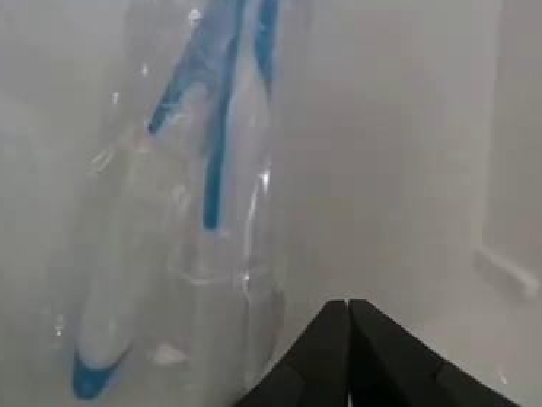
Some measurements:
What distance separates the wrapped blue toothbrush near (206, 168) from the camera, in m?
0.126 meters

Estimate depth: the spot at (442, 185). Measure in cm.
12.7 centimeters

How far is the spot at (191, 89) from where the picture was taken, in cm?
12.3 centimeters

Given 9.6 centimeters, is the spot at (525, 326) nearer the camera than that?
No

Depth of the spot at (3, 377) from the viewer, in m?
0.120 meters

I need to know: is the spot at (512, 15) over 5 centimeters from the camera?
Yes

